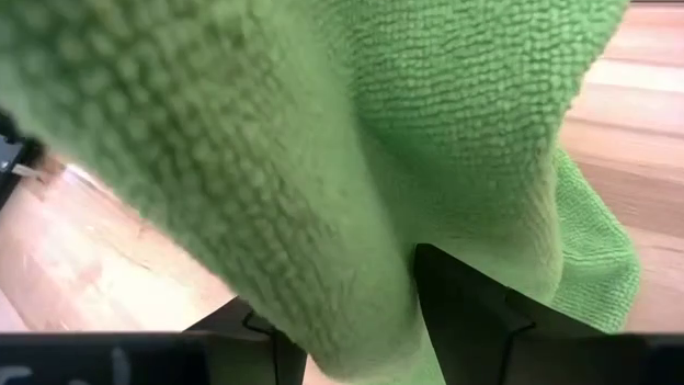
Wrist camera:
Which one is farther, camera-wise: point <266, 370> or the hanging green cloth at <352, 194>?
The hanging green cloth at <352, 194>.
